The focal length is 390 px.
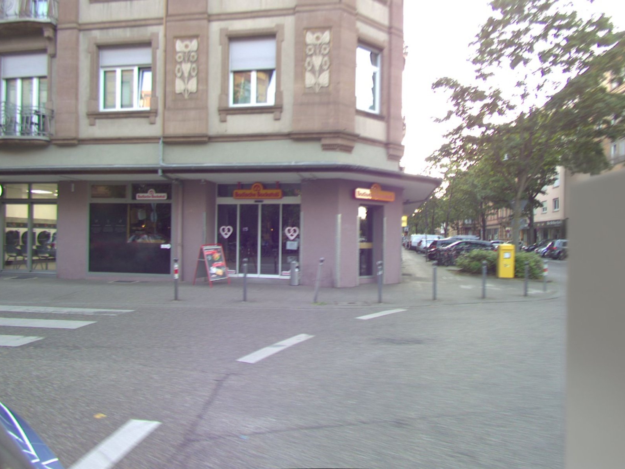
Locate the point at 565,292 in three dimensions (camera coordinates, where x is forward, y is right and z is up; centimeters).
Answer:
(1150, 764, -170)

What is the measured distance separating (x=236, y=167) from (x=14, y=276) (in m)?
8.45

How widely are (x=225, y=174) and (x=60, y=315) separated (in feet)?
16.4

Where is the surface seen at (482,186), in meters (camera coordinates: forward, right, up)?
(40.49, 18.00, 4.96)

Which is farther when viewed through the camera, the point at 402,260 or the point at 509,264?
the point at 509,264

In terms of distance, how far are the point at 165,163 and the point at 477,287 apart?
10085mm

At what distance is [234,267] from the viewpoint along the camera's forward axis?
39.0 feet

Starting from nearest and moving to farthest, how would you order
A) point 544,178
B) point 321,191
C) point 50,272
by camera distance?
1. point 321,191
2. point 50,272
3. point 544,178

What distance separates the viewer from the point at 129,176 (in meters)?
11.2

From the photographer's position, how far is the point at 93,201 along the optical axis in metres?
12.2

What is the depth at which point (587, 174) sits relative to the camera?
122 feet

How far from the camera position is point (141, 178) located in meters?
11.5

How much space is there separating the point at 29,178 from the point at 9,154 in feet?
5.94

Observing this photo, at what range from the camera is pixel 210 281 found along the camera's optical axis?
1157 cm

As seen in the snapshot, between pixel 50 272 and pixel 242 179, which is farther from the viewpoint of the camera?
pixel 50 272

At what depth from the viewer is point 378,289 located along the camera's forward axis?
1066cm

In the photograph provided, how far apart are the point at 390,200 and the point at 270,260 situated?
6.52 metres

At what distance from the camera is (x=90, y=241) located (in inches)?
480

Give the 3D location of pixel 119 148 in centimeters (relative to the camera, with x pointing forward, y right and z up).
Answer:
(1219, -591, 258)

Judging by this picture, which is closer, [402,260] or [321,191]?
[321,191]

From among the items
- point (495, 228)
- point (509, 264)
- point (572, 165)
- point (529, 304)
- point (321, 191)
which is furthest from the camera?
point (495, 228)

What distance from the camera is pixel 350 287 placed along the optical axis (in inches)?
425

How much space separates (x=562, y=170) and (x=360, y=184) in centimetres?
4459
